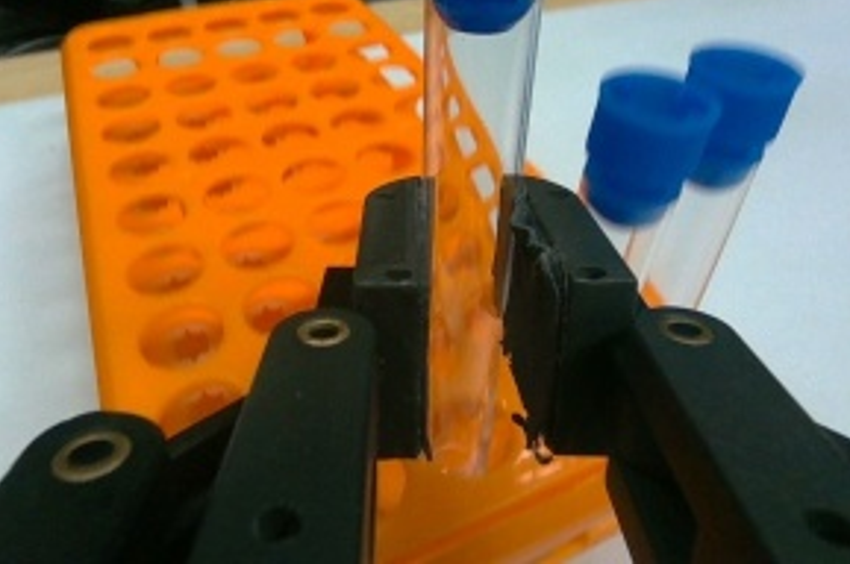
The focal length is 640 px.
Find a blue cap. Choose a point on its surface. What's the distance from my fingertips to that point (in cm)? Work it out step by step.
Where the fingertips would meet: pixel (460, 255), depth ≈ 11.4 cm
Blue cap: pixel (654, 116), depth ≈ 8.5 cm
Ahead = object depth - fingertip depth = 8.5 - 11.4 = -2.9 cm
Right of the fingertips ≈ 2.3 cm
Down from the fingertips ≈ -2.0 cm
Straight-line distance = sqrt(ahead^2 + right^2 + down^2) = sqrt((-2.9)^2 + 2.3^2 + (-2.0)^2) = 4.2 cm
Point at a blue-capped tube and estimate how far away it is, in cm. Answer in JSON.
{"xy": [751, 74], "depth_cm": 9.6}
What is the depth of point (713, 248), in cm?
11.4
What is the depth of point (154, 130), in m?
0.206
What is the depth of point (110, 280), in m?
0.151
